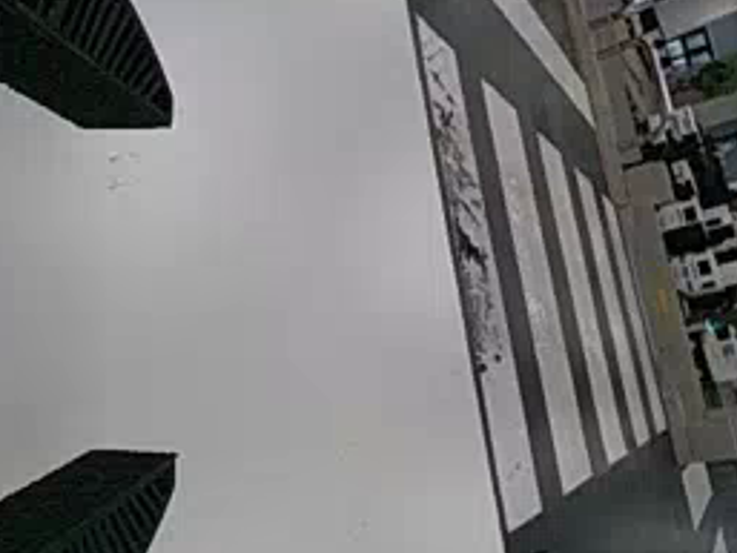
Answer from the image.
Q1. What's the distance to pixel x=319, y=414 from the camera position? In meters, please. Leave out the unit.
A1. 0.407

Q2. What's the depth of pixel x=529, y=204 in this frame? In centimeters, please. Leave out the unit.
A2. 360.5

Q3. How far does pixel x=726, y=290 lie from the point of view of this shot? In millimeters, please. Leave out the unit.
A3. 9107

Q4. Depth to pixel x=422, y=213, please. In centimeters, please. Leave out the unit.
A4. 61.4

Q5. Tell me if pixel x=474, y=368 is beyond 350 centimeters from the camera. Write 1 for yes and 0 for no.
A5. 0

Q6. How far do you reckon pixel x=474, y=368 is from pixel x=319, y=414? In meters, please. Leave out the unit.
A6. 2.108

